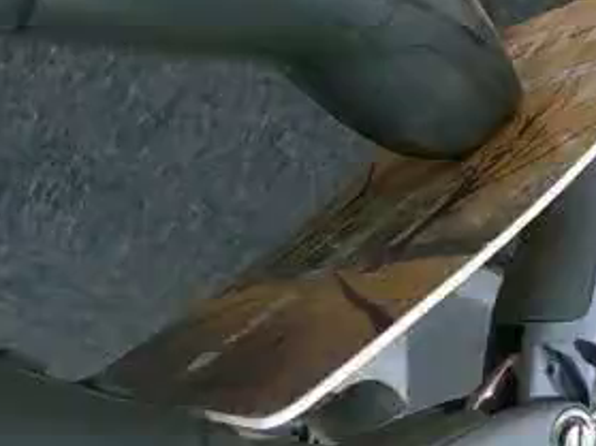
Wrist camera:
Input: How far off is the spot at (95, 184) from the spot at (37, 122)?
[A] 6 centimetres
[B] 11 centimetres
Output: [B] 11 centimetres
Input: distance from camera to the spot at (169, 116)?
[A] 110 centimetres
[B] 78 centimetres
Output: [A] 110 centimetres
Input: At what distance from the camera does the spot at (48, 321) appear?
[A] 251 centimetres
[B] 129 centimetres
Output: [B] 129 centimetres
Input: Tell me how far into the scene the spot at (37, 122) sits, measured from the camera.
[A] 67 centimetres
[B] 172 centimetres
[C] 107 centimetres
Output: [C] 107 centimetres
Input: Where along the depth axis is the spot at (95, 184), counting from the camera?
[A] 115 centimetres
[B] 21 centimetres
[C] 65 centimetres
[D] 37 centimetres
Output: [A] 115 centimetres
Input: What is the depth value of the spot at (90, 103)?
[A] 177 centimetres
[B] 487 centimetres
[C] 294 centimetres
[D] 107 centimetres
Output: [D] 107 centimetres
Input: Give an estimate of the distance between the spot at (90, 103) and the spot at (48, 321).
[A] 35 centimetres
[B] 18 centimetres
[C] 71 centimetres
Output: [A] 35 centimetres
